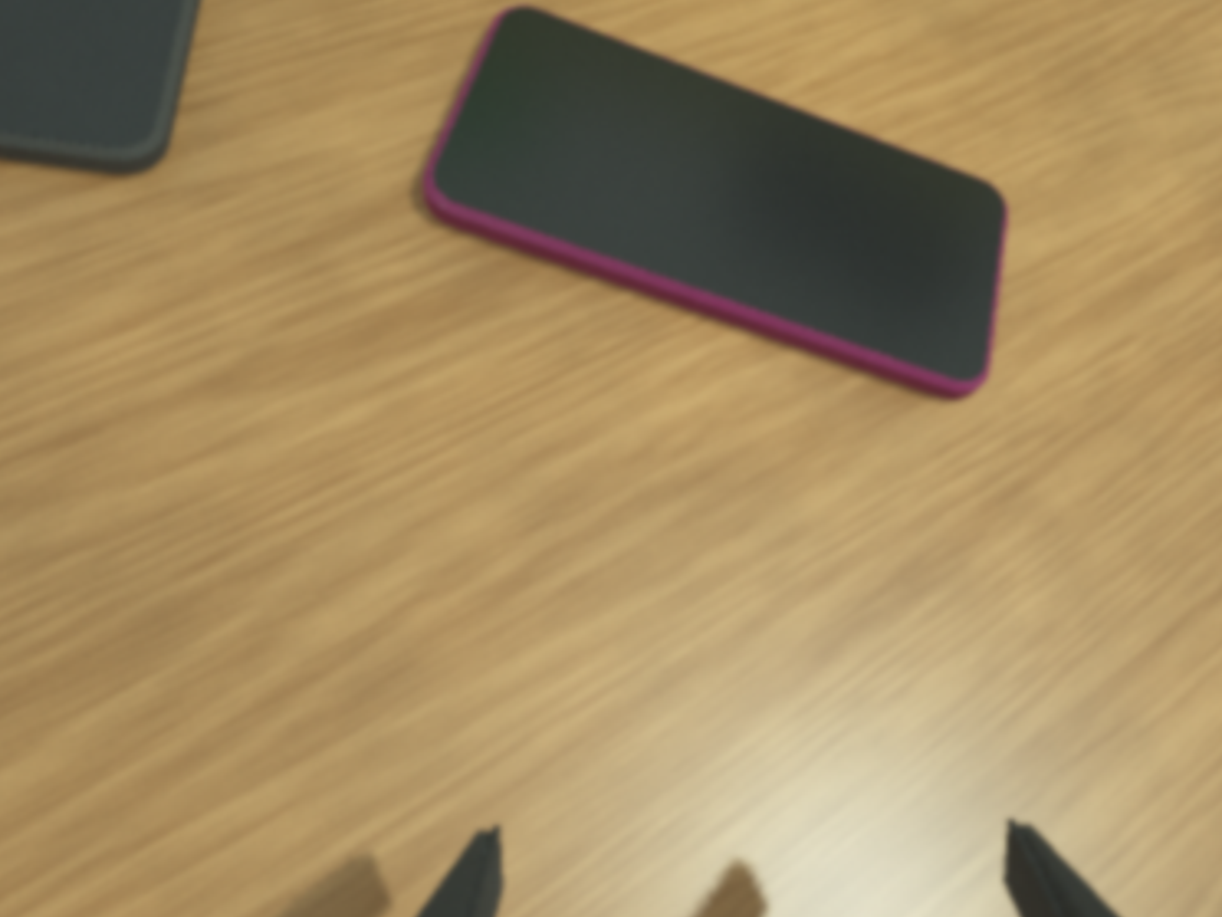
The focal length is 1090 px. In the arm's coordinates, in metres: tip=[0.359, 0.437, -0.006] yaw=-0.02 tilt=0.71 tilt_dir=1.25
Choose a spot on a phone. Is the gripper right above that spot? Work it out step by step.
Phone: pixel (724, 202)
Going straight down, the gripper lands at: (678, 874)
Gap right in the image: about 0.010 m
Gap up in the image: about 0.157 m
Image right, in the arm's axes = (cos(yaw), sin(yaw)) = (cos(-0.02), sin(-0.02)) = (1.000, -0.020)
Image up, in the arm's axes = (-sin(yaw), cos(yaw)) = (0.020, 1.000)
Move = gap right * image right + gap up * image up = 0.010 * (1.000, -0.020) + 0.157 * (0.020, 1.000) = (0.013, 0.157) m
Target = tip + move = (0.359, 0.437) + (0.013, 0.157) = (0.372, 0.594) m
Length of the move = sqrt(0.013^2 + 0.157^2) = 0.158 m
Lined up (within 0.02 m)? 0.158 >= 0.02, so no
